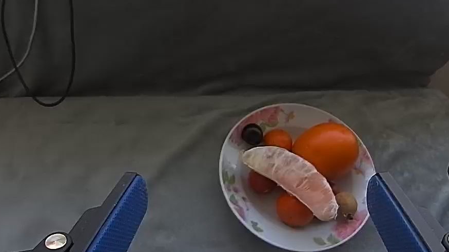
Q1. If the brown longan tows the dark round fruit at [252, 133] behind it, which way is the pair heading in the image, right or left?
A1. right

Q2. To widen the gap between the blanket-covered bolster and the peeled citrus segment by moving only the blanket-covered bolster, should it be shoved right or left in the image?
A2. left

Q3. Seen from the reverse side of a transparent slide of this photo, which side of the peeled citrus segment is the blanket-covered bolster on: left or right?
A3. right

Q4. If the brown longan's image x-coordinate (increasing rightward) were mistakenly reported using the dark round fruit at [252, 133]'s, would the value be too small or too large?
A4. too small

Q5. If this picture were rotated 90 degrees counterclockwise, which of the dark round fruit at [252, 133] or the blanket-covered bolster would be further left?
A5. the blanket-covered bolster

